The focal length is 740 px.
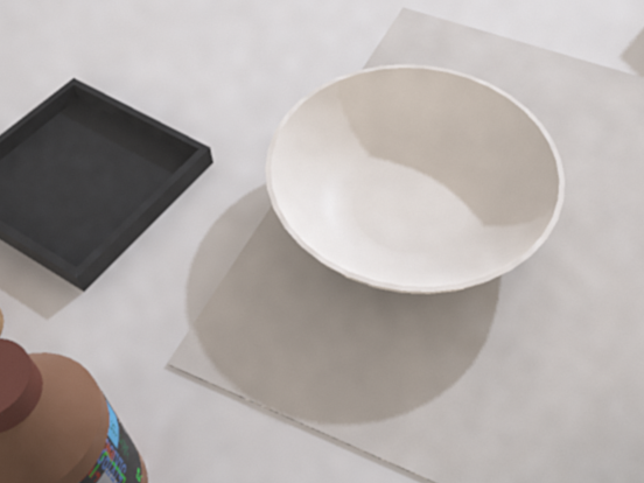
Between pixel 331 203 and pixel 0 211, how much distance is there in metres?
0.200

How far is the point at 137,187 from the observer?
0.467 metres

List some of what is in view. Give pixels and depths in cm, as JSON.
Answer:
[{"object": "bottle", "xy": [40, 447], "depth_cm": 27.2}]

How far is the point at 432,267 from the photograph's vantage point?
423mm

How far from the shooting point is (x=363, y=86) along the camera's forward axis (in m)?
0.470

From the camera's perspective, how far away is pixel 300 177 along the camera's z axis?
1.460 ft

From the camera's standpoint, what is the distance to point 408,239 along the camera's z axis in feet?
1.432

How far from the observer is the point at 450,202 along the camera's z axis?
45.2cm

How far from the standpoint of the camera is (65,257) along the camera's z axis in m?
0.438

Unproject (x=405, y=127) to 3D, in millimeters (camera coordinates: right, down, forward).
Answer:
(55, -74, 478)

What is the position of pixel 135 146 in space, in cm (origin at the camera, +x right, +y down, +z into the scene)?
(-12.1, -6.2, 48.7)

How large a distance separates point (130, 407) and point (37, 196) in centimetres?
15.6

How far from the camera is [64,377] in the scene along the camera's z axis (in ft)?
0.941
